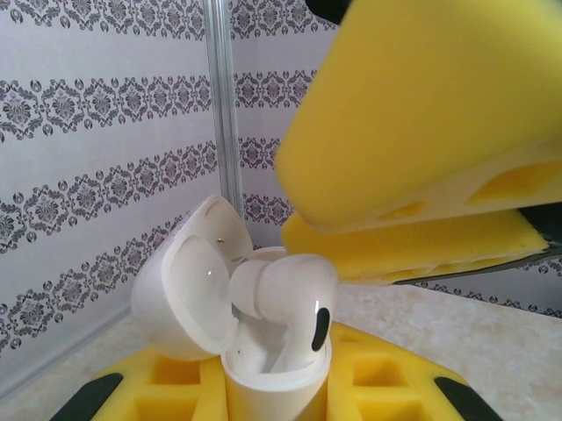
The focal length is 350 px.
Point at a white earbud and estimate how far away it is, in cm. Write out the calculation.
Location: (290, 291)
Opposite edges: (280, 258), (294, 369)
Size in the image = √((294 − 280)² + (369 − 258)²) = 112 px
Actual size ≈ 2.0 cm
Depth = focal length × actual size / size in the image = 350 × 2.0 / 112 = 6.2 cm
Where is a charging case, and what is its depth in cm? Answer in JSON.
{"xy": [182, 307], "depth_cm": 5.7}
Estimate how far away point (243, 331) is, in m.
0.068
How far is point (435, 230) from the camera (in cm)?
8.4
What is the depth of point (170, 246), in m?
0.066
